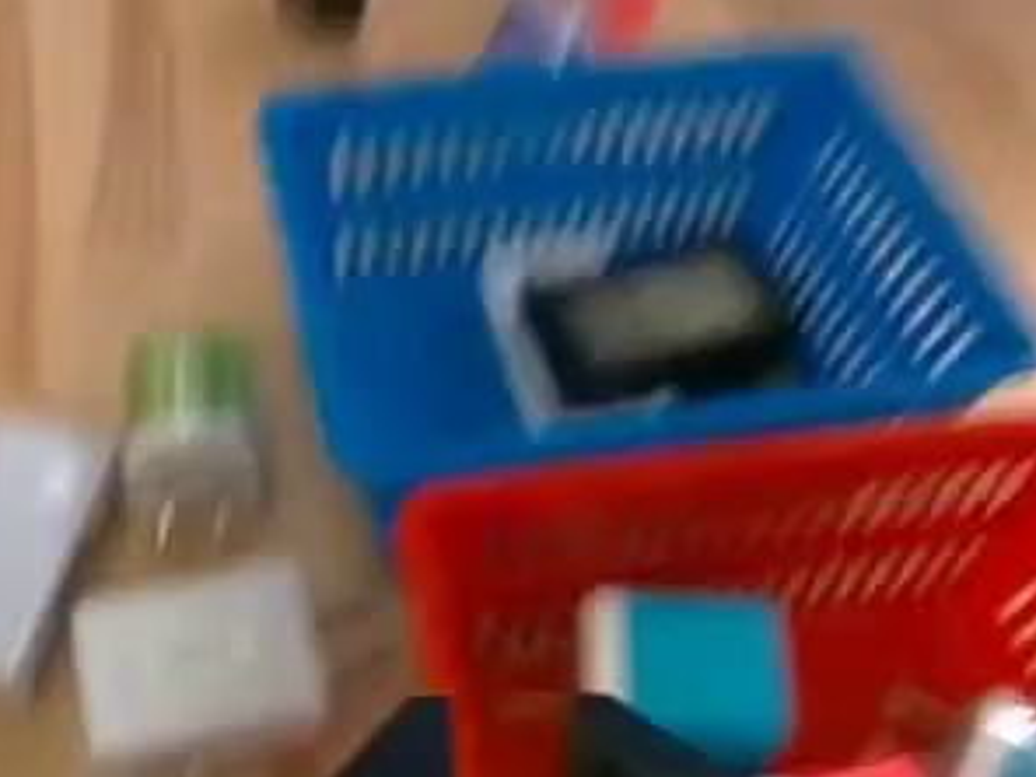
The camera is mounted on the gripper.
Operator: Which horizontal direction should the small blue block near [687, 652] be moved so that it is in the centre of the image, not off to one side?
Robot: left
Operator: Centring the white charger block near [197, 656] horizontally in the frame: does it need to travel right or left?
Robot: right
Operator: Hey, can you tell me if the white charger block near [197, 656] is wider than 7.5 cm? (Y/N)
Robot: N
